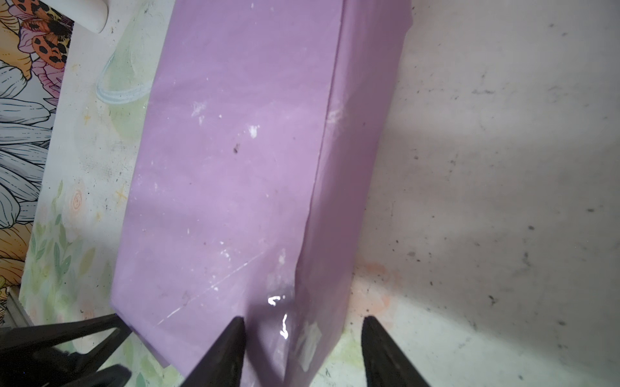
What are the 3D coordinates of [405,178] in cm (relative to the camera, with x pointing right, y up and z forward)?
(6.6, 1.6, 14.2)

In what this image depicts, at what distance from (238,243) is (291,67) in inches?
2.90

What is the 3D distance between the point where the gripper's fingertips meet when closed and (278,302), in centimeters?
2.0

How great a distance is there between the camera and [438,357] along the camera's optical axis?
12.6 centimetres

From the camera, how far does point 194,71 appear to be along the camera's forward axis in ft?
0.390

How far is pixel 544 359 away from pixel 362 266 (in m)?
0.095

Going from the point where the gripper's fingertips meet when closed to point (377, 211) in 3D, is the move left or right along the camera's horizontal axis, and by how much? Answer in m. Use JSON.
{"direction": "right", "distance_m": 0.051}

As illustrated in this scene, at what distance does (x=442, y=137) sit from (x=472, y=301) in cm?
9.1

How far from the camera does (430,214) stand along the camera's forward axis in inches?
5.27

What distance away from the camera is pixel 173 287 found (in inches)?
4.57

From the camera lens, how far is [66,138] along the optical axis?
40.1 centimetres

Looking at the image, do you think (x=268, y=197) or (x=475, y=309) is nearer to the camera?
(x=268, y=197)

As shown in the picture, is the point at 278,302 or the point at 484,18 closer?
the point at 278,302

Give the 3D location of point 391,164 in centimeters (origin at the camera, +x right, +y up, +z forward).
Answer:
(5.9, 2.6, 14.6)

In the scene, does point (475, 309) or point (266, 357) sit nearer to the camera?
point (266, 357)

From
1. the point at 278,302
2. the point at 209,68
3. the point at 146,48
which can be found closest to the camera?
the point at 278,302

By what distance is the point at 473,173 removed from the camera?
12.6 cm

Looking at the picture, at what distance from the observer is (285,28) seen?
92 mm

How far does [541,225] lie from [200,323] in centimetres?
17.8

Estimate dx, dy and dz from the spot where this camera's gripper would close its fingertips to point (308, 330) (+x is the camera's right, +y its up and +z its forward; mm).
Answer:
(3, 0, 0)

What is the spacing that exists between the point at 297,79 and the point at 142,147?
11.3cm

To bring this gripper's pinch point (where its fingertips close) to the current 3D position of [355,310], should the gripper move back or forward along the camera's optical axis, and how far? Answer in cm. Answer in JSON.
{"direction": "forward", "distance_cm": 5.4}

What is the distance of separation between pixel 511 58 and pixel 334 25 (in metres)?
0.115

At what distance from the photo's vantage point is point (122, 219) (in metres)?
0.292

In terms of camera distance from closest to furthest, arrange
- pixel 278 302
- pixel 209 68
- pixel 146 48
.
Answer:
pixel 278 302 → pixel 209 68 → pixel 146 48

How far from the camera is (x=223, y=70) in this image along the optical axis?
10.8cm

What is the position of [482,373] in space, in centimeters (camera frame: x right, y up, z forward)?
(9.7, -8.5, 11.7)
